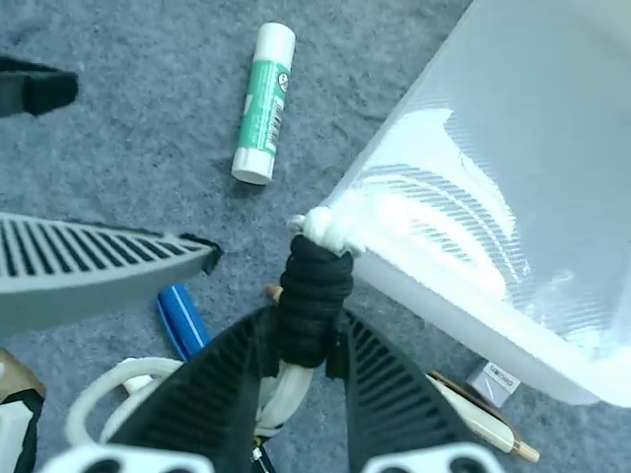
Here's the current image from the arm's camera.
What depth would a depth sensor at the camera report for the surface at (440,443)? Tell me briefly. It's roughly 7.9 cm from the lens.
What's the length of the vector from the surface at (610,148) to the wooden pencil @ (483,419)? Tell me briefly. Approximately 15.5 cm.
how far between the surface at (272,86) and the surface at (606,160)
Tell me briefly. They're about 17.7 cm apart.
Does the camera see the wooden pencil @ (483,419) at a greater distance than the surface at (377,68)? no
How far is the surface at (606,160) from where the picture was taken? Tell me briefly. It's roughly 23.3 cm from the lens.
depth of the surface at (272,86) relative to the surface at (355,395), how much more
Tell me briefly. Something like 12.9 cm.
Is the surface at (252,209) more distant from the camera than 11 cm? yes
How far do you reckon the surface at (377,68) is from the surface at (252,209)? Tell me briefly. Approximately 10.3 cm.
